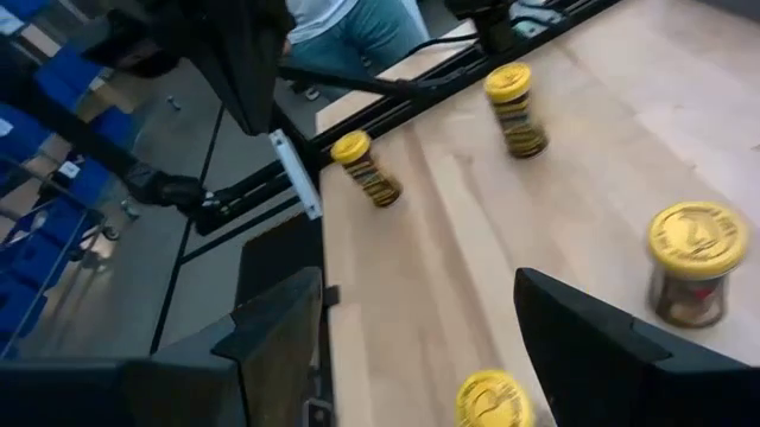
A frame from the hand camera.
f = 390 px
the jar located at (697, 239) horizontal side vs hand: Right.
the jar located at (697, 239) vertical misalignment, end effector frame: 4.0 cm down.
